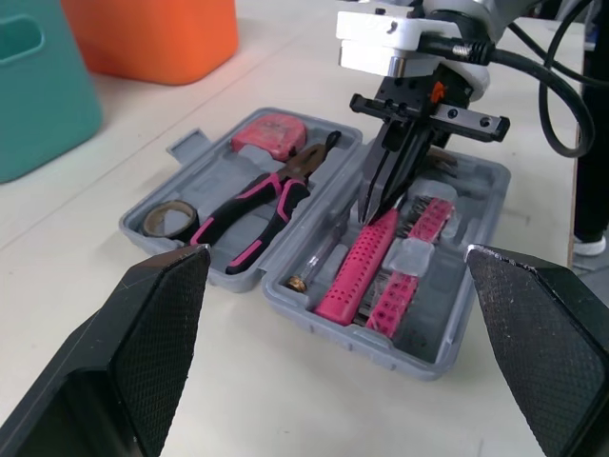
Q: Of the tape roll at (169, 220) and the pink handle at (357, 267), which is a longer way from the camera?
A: The tape roll, it's more distant.
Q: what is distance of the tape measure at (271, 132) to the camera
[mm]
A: Around 354 mm.
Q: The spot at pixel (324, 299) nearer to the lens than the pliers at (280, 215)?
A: yes
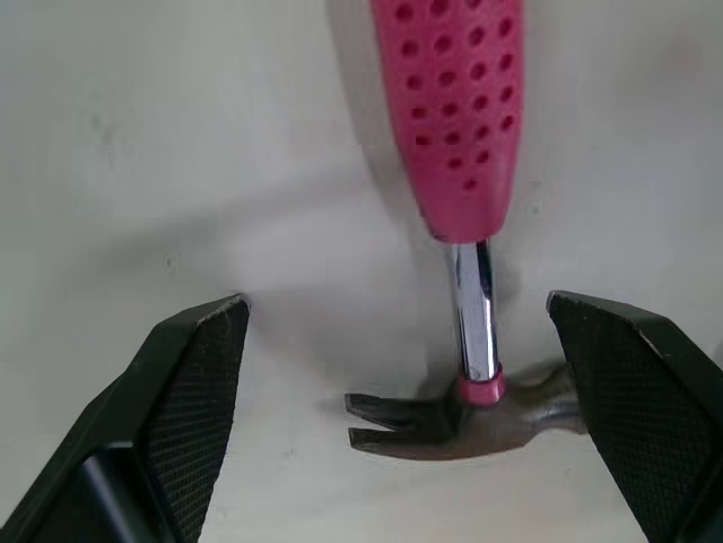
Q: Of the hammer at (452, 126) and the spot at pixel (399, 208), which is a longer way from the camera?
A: The spot at pixel (399, 208), it's more distant.
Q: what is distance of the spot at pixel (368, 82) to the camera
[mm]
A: Around 76 mm.
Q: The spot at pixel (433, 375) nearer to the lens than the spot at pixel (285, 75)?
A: no
